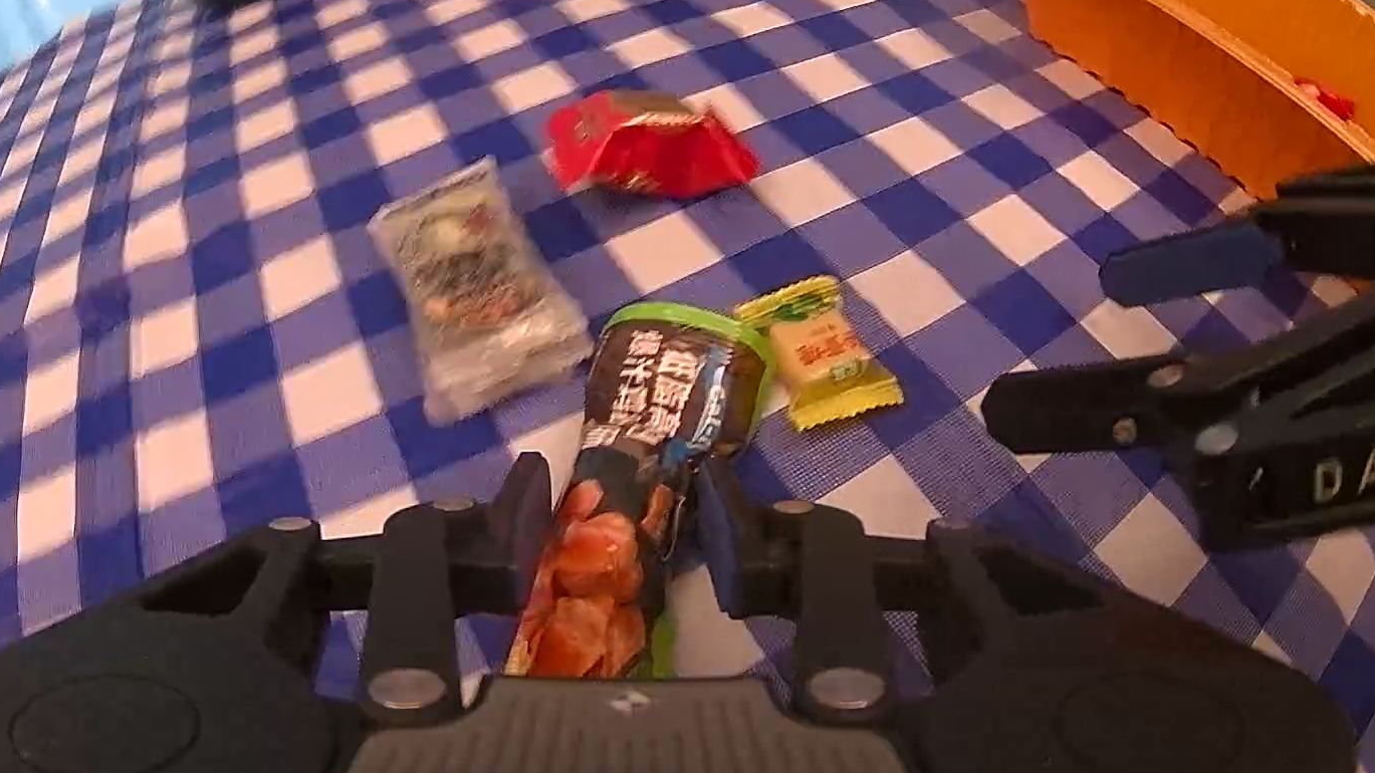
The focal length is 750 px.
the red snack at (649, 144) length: 68 mm
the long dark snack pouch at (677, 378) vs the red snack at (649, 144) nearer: the long dark snack pouch
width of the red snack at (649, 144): 34 mm
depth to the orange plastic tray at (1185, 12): 217 mm
